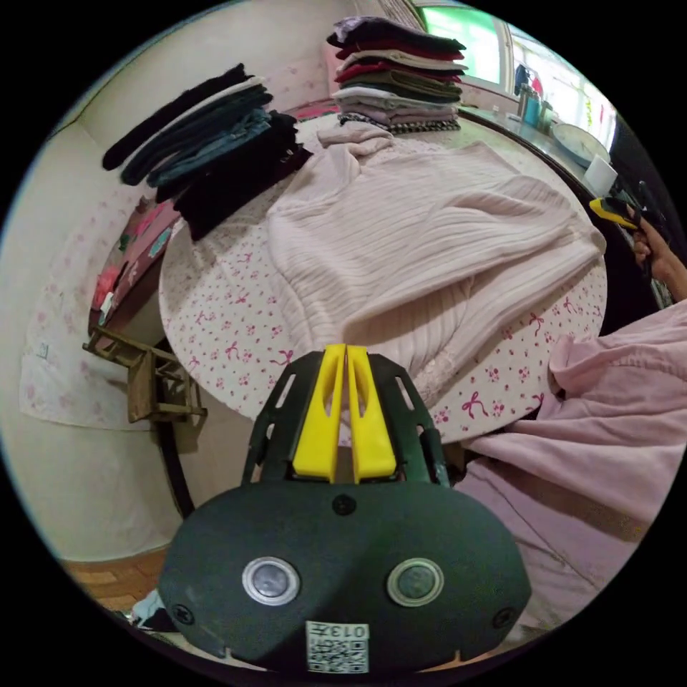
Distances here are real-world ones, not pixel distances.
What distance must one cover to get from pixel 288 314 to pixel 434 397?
0.663 feet

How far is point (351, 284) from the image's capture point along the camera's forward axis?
0.238 metres

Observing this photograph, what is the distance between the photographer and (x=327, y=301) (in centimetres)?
23.9

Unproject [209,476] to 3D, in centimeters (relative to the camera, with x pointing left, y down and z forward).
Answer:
(93.1, 87.2, 101.3)

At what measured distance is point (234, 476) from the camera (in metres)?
0.985

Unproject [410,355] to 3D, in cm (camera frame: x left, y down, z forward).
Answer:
(-6.5, 0.7, 19.8)

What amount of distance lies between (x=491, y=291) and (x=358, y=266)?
0.171 metres

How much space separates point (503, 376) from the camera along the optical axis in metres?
0.193

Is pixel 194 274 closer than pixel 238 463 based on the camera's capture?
Yes

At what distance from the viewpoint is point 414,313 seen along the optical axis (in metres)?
0.208

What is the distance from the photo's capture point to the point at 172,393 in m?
1.225

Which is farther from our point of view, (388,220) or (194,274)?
(194,274)

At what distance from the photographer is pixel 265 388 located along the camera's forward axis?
247 mm

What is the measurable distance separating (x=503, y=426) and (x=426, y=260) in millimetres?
215

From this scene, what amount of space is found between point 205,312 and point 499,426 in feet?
1.557

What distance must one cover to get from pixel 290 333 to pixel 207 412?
1.296 meters

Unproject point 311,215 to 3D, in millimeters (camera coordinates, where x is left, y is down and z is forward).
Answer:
(62, -239, 313)

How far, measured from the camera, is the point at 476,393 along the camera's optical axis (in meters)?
0.196

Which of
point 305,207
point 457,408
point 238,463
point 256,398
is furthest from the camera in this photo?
point 238,463

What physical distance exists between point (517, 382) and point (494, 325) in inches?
3.09

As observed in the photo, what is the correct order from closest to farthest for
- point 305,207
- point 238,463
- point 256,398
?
point 256,398
point 305,207
point 238,463

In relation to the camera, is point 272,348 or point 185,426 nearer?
point 272,348

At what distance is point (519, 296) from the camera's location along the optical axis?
0.180m
